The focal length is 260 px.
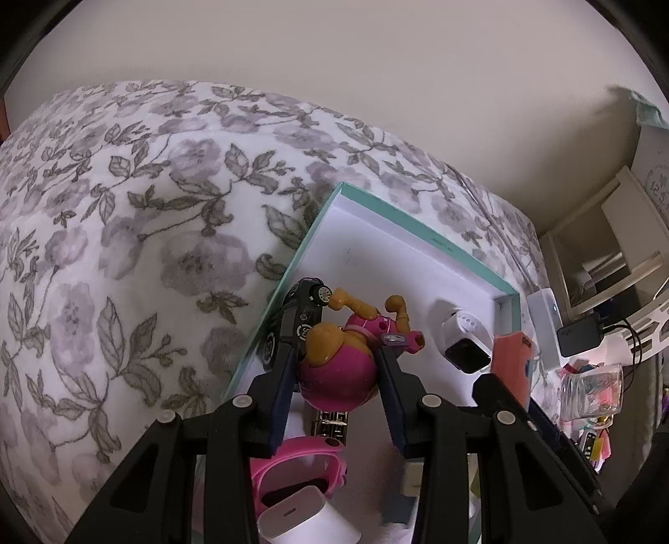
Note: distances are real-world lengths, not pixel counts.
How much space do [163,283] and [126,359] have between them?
2.51 inches

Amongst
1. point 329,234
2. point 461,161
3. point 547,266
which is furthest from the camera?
point 547,266

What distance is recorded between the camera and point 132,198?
17.7 cm

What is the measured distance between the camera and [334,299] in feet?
0.452

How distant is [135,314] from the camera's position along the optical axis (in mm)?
145

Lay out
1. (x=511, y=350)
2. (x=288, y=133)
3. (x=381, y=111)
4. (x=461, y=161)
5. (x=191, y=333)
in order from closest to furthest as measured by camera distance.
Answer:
(x=511, y=350) → (x=191, y=333) → (x=288, y=133) → (x=381, y=111) → (x=461, y=161)

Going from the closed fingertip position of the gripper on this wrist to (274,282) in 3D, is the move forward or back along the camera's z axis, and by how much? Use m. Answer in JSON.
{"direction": "forward", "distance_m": 0.060}

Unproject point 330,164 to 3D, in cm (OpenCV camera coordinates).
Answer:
(-0.4, -13.8, 26.4)

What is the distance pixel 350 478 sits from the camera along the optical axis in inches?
5.66

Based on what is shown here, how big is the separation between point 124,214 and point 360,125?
0.327 meters

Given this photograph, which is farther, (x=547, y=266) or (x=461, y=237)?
(x=547, y=266)

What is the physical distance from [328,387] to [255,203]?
174mm

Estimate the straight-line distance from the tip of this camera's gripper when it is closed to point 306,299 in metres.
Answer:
0.038

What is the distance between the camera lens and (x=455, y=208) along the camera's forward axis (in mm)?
308

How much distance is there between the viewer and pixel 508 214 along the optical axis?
1.224 ft

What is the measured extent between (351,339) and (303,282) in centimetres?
5.6

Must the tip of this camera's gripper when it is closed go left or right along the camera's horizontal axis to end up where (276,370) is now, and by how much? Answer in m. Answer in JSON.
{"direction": "left", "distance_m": 0.023}

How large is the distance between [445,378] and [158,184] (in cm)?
31.9

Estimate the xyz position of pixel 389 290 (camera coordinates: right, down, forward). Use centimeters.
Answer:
(4.7, 0.2, 21.5)

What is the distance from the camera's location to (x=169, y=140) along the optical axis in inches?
8.48

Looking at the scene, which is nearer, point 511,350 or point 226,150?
point 511,350

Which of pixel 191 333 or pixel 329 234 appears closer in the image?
pixel 191 333

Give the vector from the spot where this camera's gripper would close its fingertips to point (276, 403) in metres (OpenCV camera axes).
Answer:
(-0.019, 0.005, -0.050)

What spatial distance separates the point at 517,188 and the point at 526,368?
43.1 centimetres

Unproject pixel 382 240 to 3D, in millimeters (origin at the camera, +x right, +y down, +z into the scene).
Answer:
(47, -45, 237)

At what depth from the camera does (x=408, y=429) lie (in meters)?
0.069

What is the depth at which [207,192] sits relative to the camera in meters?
0.203
